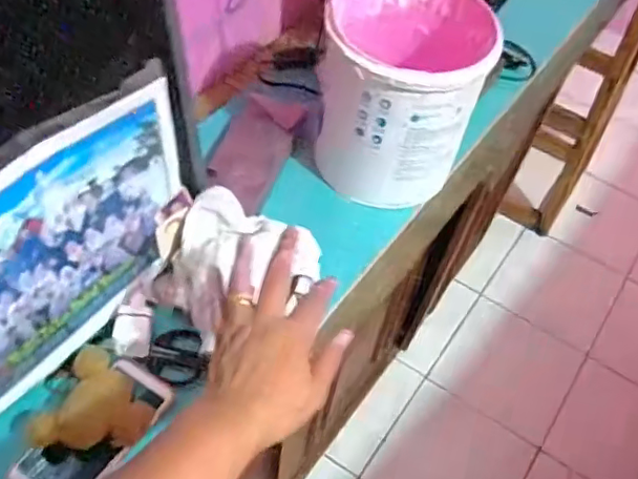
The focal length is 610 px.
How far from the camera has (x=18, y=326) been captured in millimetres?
513

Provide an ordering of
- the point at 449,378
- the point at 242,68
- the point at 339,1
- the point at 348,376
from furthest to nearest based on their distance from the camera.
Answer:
the point at 449,378 → the point at 348,376 → the point at 242,68 → the point at 339,1

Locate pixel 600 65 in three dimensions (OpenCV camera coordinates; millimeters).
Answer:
(579, -347, 1304)

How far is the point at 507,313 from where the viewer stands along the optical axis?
5.031 ft

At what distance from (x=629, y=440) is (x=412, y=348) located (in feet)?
1.65

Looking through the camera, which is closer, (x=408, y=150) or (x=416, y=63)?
(x=408, y=150)

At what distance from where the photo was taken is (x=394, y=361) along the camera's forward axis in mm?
1381

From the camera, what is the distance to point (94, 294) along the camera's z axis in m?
0.58

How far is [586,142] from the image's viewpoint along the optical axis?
1413mm

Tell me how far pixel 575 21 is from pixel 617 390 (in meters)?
0.80

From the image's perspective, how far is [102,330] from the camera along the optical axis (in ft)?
1.95

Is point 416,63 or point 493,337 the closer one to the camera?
point 416,63

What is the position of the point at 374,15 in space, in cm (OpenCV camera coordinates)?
(6.3, -24.9, 73.2)

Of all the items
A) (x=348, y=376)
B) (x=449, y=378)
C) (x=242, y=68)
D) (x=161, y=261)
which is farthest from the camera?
(x=449, y=378)

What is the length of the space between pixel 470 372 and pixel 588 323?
36.0 centimetres

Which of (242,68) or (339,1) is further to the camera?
(242,68)

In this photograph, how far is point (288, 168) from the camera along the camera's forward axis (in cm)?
76.3

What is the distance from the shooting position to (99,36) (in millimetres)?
461

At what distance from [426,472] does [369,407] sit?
0.18 meters

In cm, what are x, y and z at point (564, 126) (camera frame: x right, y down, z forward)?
(55.0, -24.4, 140.5)

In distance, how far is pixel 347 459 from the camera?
121.2 cm

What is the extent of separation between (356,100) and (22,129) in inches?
13.05

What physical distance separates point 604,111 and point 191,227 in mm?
1126
